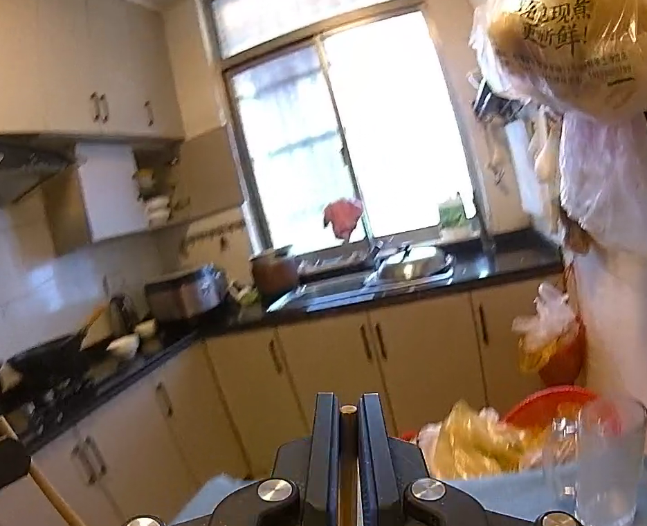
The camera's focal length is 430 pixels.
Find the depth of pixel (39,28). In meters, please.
~1.20 meters
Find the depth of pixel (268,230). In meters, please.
~2.23 meters
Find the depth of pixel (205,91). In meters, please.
~2.06 meters
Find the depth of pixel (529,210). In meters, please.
~1.50 meters
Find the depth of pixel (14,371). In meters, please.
~1.15 meters
